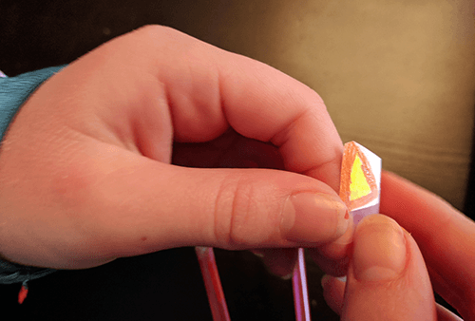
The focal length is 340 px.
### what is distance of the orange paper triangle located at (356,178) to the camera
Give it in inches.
That's 3.3 inches.

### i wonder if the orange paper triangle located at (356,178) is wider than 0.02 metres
no

